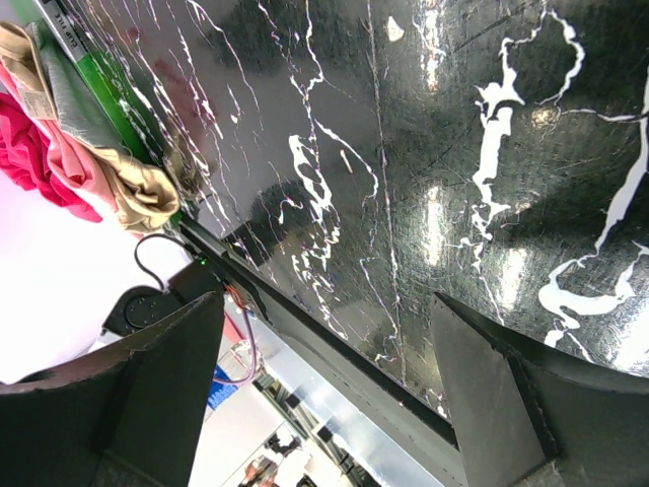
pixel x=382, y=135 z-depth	5.7 inches
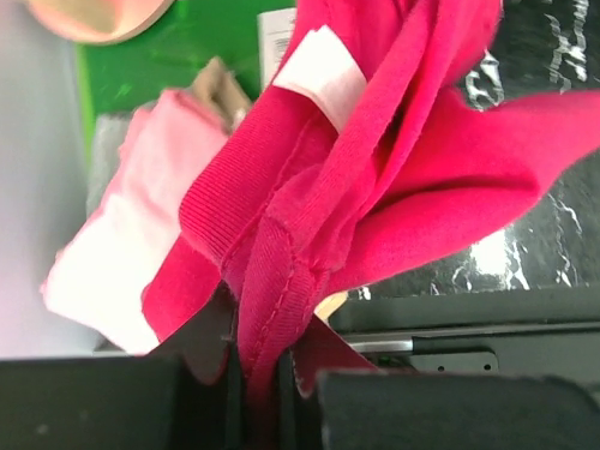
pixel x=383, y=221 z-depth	4.9 inches
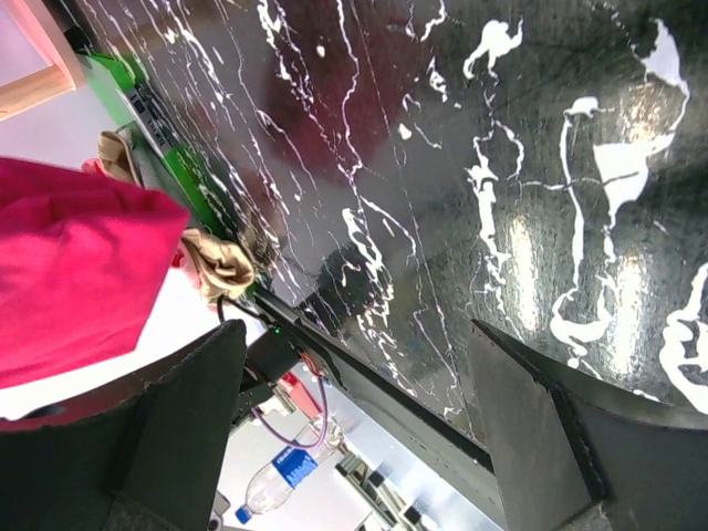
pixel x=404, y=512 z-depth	33.5 inches
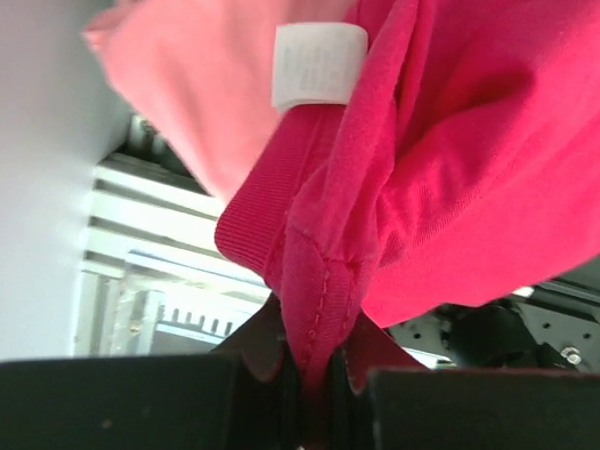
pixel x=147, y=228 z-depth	13.0 inches
